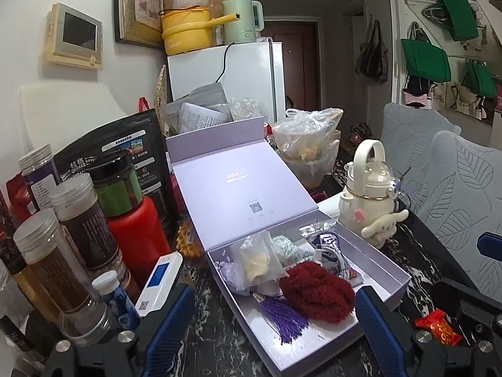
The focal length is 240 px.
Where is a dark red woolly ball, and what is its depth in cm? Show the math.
Pixel: (312, 289)
Edge pixels: (304, 315), (329, 272)
Size in pixels = √((329 - 304)² + (315 - 272)²) = 50 px
Real size ≈ 6.8 cm
Distance from the camera = focal length × real size / size in pixels = 240 × 6.8 / 50 = 32.6 cm
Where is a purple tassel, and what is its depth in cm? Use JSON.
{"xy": [289, 323], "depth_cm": 31.1}
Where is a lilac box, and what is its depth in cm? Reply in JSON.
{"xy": [237, 188], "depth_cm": 44.8}
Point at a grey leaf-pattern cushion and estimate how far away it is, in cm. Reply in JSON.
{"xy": [458, 204], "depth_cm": 46.1}
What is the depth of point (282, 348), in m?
0.28
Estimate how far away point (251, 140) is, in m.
0.53
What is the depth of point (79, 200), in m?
0.20
